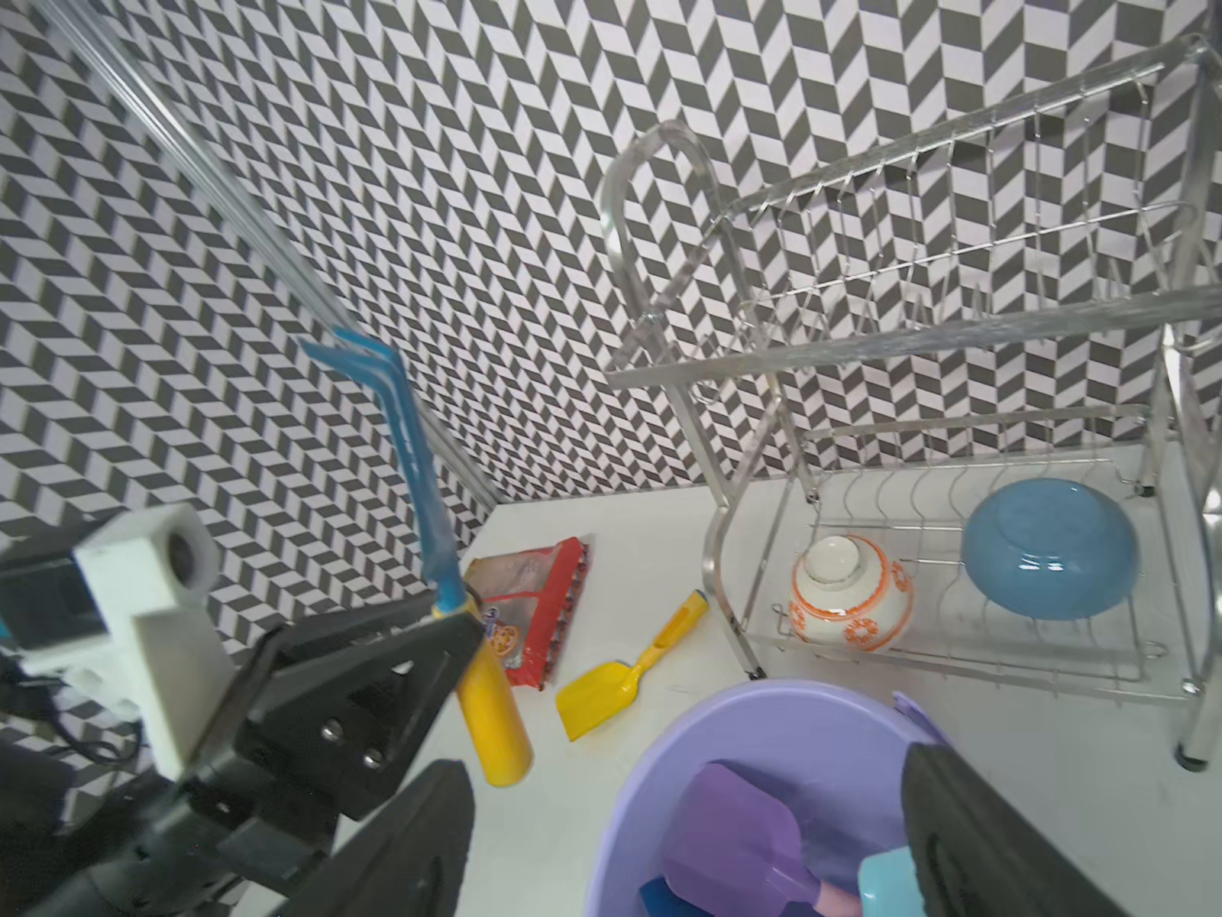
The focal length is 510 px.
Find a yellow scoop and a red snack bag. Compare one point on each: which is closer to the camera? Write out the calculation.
Yellow scoop: pixel (611, 683), depth ≈ 55.4 cm
Red snack bag: pixel (542, 610), depth ≈ 65.0 cm
Comparison: 55.4 < 65.0
Closer: yellow scoop
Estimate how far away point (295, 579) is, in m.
0.71
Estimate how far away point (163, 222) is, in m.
0.61
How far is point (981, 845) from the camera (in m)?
0.07
